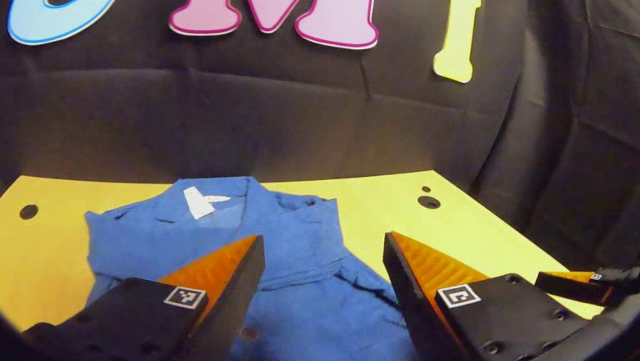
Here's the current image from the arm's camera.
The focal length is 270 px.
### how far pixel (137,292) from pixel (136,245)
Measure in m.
0.334 m.

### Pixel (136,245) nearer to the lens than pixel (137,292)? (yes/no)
No.

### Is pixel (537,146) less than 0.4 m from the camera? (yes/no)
No.

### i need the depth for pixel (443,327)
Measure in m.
0.064 m.

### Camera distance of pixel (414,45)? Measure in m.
0.457 m.

